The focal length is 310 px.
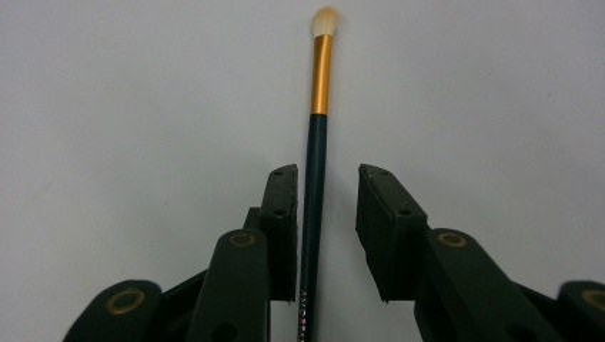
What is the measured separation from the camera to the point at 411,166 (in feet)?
0.425

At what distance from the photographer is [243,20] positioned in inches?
5.51

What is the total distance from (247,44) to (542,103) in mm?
131

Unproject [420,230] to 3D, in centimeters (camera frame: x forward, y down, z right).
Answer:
(7.2, 1.4, 2.7)

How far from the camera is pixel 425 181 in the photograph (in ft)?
0.421

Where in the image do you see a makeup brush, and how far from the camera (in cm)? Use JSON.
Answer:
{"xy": [318, 143], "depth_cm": 12.8}

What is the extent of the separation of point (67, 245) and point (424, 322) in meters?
0.138

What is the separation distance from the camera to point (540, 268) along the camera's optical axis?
0.403ft

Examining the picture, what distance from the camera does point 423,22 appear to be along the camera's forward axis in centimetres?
13.8

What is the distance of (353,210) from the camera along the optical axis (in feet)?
0.419

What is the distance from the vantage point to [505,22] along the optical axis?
0.450ft

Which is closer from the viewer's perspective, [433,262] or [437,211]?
[433,262]

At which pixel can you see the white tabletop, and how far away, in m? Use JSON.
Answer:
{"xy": [500, 86], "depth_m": 0.133}

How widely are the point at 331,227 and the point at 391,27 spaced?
0.092 metres

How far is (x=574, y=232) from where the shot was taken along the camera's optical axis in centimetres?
12.4

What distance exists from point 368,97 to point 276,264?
0.087 m

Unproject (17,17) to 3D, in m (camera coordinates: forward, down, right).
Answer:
(0.142, -0.070, -0.131)
